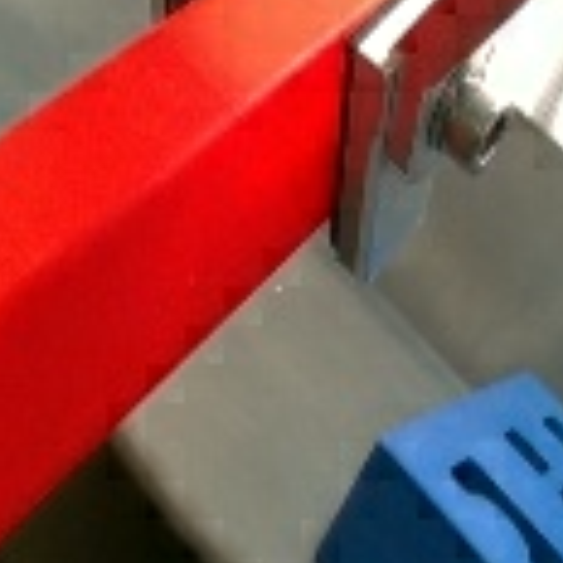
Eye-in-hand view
The additional distance from the camera to the spot at pixel (186, 560), beyond the spot at pixel (16, 196), is 2.9 inches.
Along the camera's viewing axis, the spot at pixel (317, 167) is 4.9 inches out.
In this image, the depth of the spot at pixel (16, 46) is roughly 15.7 inches.
From the viewpoint of this photo, the spot at pixel (104, 225) is 3.9 inches away.
Between the spot at pixel (245, 473) and the spot at pixel (308, 395), the object deeper in the scene is the spot at pixel (308, 395).
Measured in 3D, the distance from the spot at pixel (16, 46) to the spot at pixel (308, 395) is 8.3 inches.
